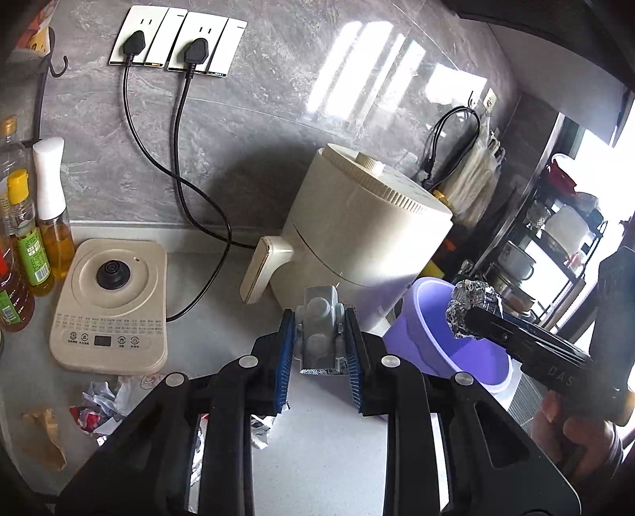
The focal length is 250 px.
- distant one of the surface at (182, 92), the surface at (487, 368): surface at (487, 368)
- Euclidean distance the surface at (443, 174) to the surface at (333, 341) (mm): 666
- measured depth of the surface at (333, 341) (mm): 108
- measured distance the surface at (487, 368) to the surface at (182, 92) (mm): 586
